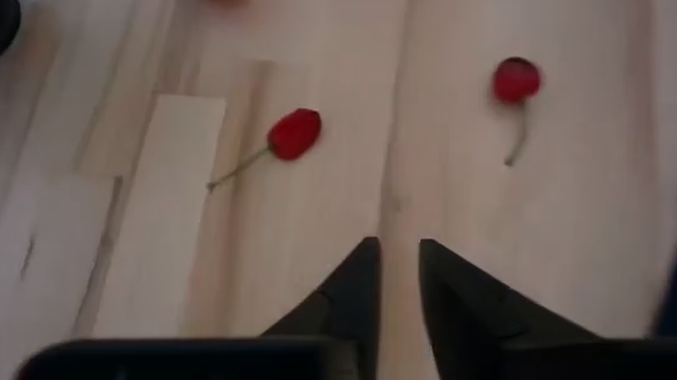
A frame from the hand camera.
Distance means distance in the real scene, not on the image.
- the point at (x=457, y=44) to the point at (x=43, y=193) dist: 24.6 centimeters.
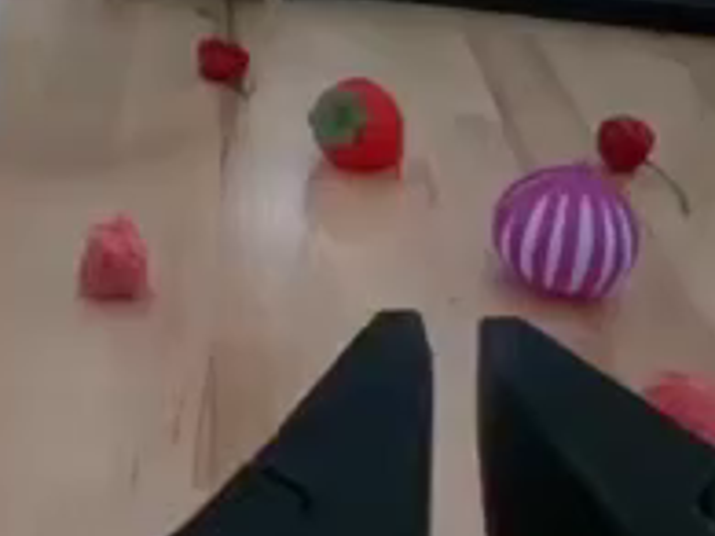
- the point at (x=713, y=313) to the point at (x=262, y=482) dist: 41.0 centimeters.
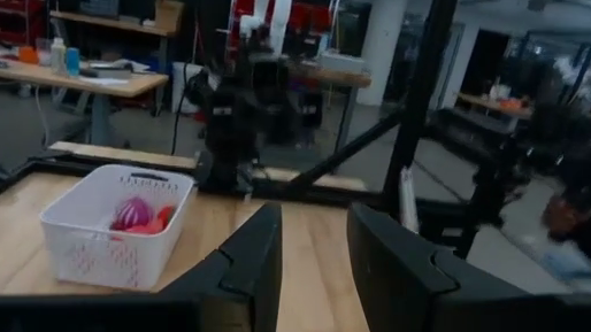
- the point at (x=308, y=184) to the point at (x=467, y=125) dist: 42.8 centimeters.
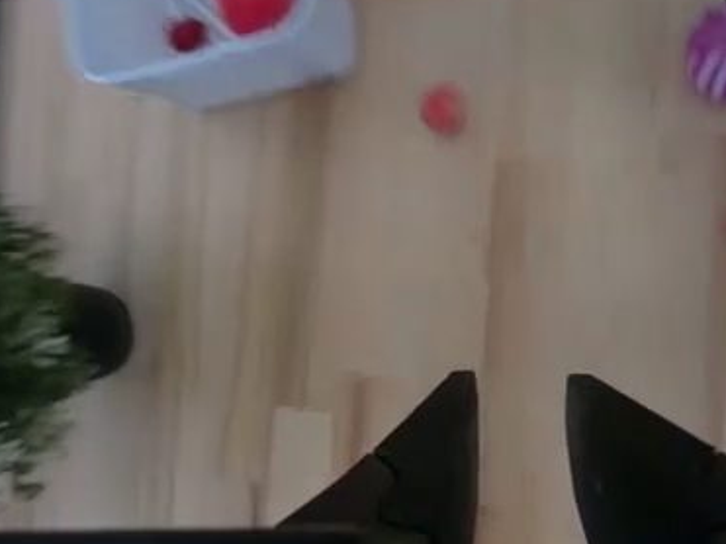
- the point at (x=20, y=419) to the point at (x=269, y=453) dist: 14.8 centimeters.
